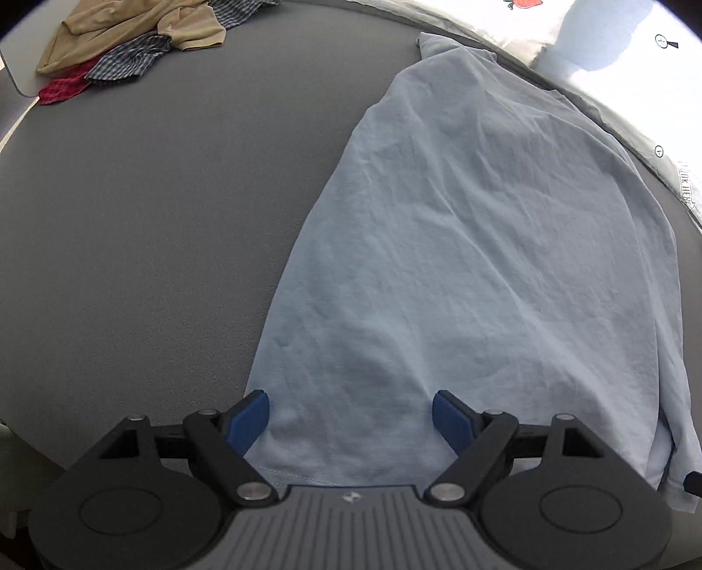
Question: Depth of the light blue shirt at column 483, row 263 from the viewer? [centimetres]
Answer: 20.3cm, roughly.

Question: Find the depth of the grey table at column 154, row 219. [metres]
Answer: The camera is 0.196m from the grey table at column 154, row 219.

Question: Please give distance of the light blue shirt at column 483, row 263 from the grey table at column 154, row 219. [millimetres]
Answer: About 231mm apart.

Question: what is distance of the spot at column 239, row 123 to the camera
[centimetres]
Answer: Somewhere near 24.2cm.

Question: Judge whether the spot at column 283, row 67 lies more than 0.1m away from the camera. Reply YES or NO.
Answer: YES

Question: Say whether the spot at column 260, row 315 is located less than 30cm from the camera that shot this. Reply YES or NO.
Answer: YES

